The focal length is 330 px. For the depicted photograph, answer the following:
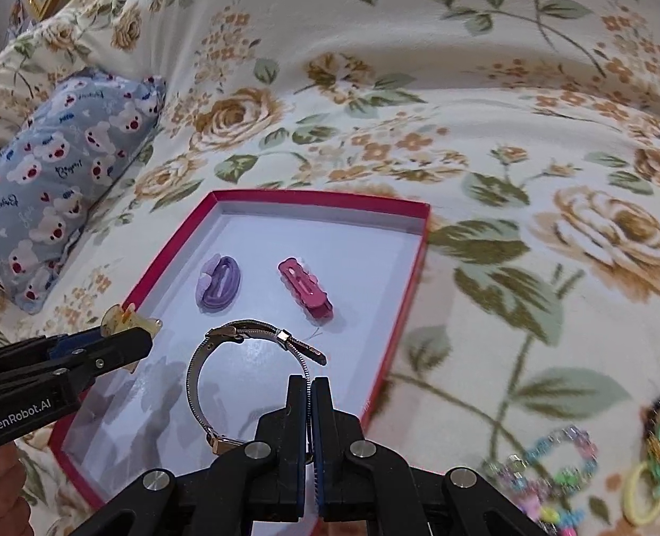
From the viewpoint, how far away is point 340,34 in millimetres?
381

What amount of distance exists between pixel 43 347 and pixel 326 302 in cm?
19.5

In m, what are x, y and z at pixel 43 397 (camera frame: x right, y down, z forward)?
(-0.113, 0.049, 0.085)

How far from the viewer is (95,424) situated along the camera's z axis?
0.195 metres

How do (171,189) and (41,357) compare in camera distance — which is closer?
(41,357)

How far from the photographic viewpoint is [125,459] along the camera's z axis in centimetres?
17.3

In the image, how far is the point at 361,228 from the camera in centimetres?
26.4

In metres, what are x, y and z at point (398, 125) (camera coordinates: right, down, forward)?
(0.084, -0.173, 0.364)

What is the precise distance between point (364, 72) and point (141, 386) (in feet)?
1.531

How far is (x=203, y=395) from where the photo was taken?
0.198 meters

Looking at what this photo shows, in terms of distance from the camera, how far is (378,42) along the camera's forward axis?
14.63 inches

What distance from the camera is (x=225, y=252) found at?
28.7cm

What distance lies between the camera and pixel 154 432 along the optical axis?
0.184 m

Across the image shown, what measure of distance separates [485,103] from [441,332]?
1.031 ft

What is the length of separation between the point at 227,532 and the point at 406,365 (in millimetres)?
154

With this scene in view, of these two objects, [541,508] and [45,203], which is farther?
[45,203]

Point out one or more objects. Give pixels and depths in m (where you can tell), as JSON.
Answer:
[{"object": "blue bear-print pillow", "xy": [64, 185], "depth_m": 0.442}, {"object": "red box", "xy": [409, 275]}, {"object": "wristwatch", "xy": [218, 376], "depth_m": 0.206}, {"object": "pink hair clip", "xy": [305, 288], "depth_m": 0.226}, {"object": "purple bow hair tie", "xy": [220, 281]}]

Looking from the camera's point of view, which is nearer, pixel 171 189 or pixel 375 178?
pixel 375 178
